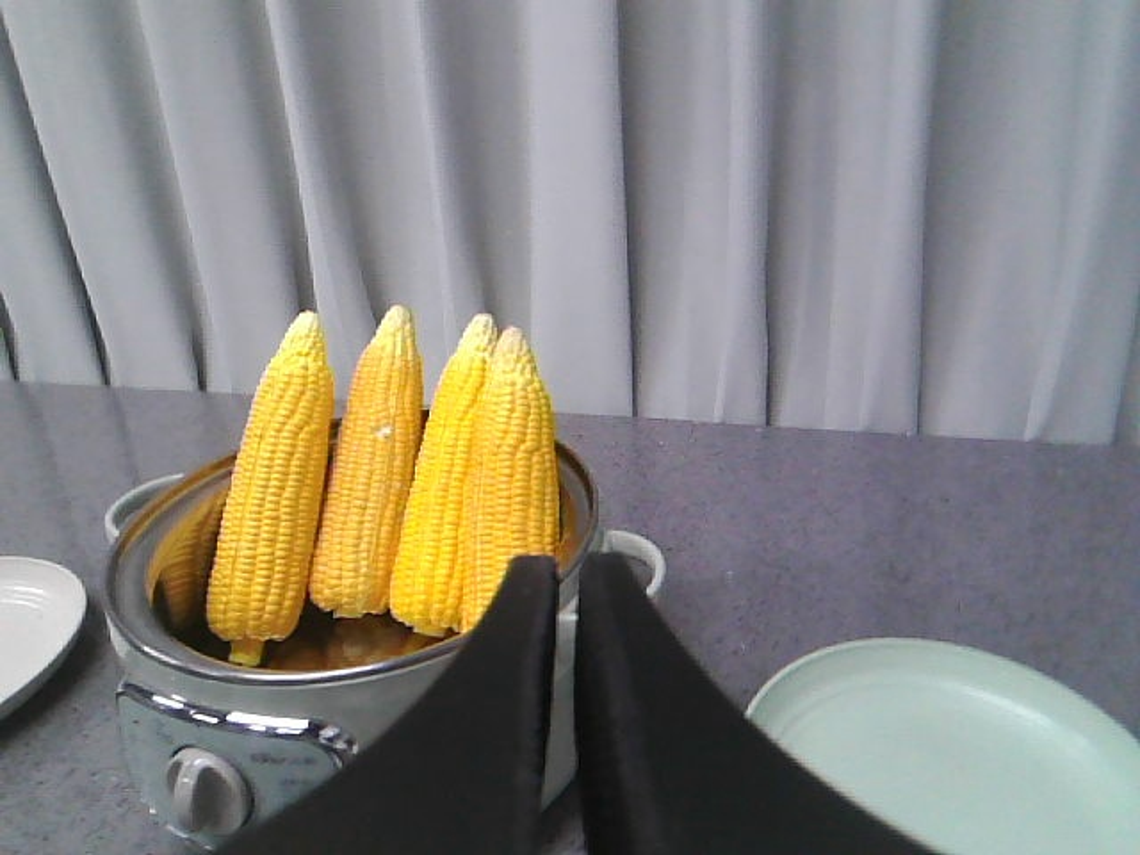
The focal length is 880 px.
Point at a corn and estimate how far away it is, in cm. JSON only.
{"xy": [385, 472], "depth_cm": 49.0}
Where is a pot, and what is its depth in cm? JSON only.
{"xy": [198, 731], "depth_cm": 34.8}
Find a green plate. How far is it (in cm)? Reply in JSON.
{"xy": [962, 741], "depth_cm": 45.3}
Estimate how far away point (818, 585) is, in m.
0.59
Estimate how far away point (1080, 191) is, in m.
0.67
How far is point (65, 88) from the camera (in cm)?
83.5
